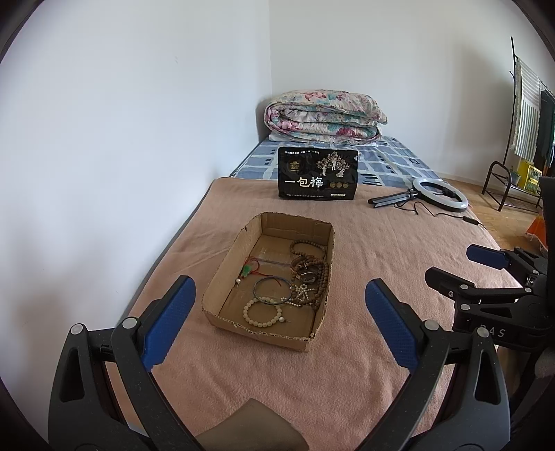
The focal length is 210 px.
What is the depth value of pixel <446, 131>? approximately 133.4 centimetres
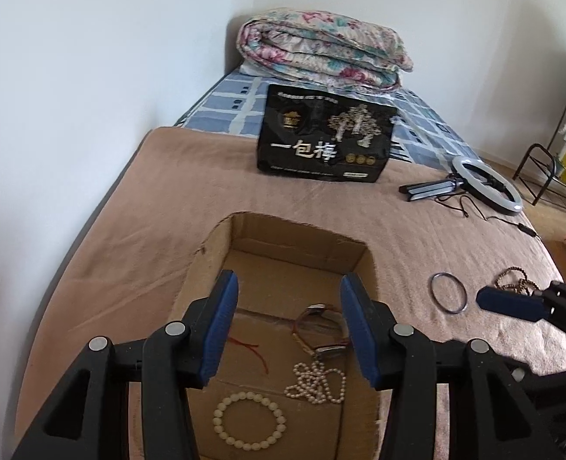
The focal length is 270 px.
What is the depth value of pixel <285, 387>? approximately 21.8 centimetres
